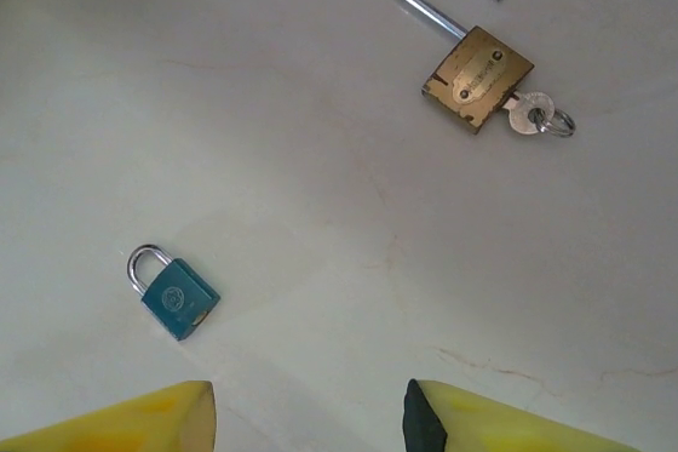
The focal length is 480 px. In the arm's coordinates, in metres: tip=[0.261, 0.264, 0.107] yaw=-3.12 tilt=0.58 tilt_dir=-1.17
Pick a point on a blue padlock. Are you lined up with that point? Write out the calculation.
Blue padlock: at (179, 298)
Where the gripper would land: (366, 338)
Offset right in the image ≈ -0.075 m
Offset up in the image ≈ 0.015 m
Image right, in the arm's axes = (cos(yaw), sin(yaw)) = (cos(-3.12), sin(-3.12)) = (-1.000, -0.022)
Image up, in the arm's axes = (-sin(yaw), cos(yaw)) = (0.022, -1.000)
Move = offset right · image right + offset up · image up = -0.075 · (-1.000, -0.022) + 0.015 · (0.022, -1.000) = (0.075, -0.013) m
Target = tip + move = (0.261, 0.264) + (0.075, -0.013) = (0.336, 0.251) m
Distance to move = √(0.075² + (-0.013)²) = 0.076 m
Lined up (within 0.02 m)? 0.076 ≥ 0.02, so no
